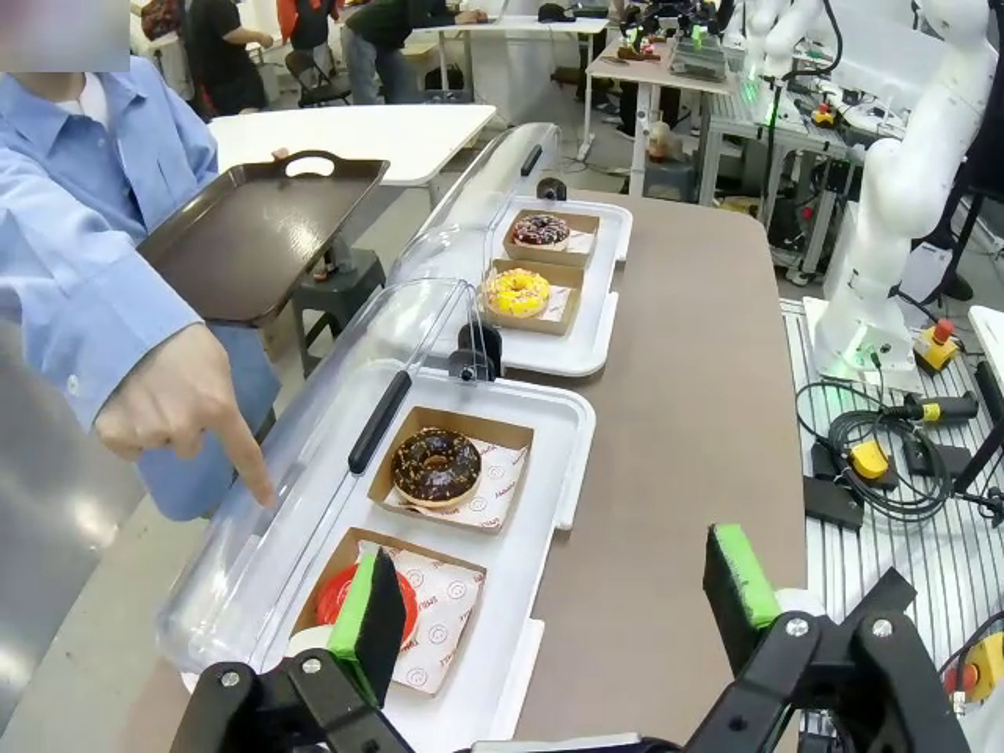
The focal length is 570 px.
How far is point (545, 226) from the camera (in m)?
0.91
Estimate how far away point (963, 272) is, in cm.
260.6
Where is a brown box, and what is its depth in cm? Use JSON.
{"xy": [581, 223], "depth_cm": 95.2}
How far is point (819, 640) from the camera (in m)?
0.08
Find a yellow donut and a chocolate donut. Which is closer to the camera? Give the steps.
Yellow donut: pixel (518, 294), depth ≈ 76.6 cm
Chocolate donut: pixel (436, 463), depth ≈ 57.7 cm
Compare the depths: 57.7 < 76.6
Closer: chocolate donut
